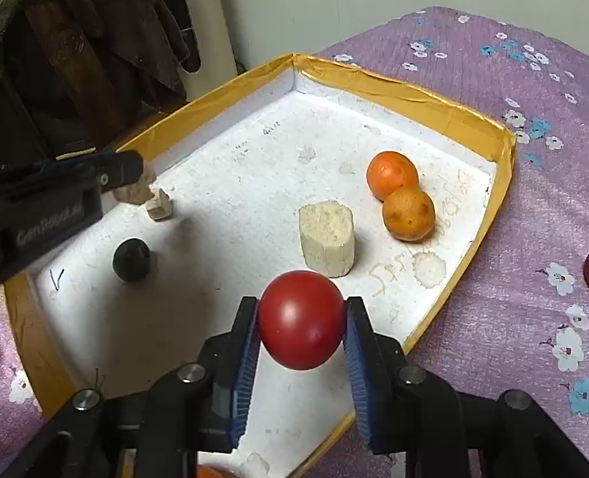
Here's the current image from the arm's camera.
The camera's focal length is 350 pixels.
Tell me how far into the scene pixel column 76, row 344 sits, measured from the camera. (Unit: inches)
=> Close to 6.9 in.
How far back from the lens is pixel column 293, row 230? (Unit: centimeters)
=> 21.5 cm.
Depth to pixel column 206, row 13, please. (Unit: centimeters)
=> Pixel column 206, row 13 sits about 144.4 cm away.
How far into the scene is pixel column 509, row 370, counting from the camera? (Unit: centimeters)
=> The camera is 14.4 cm from pixel column 509, row 370.
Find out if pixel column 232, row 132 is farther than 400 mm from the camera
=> No
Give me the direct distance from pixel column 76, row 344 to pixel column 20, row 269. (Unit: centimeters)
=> The distance is about 13.3 cm.
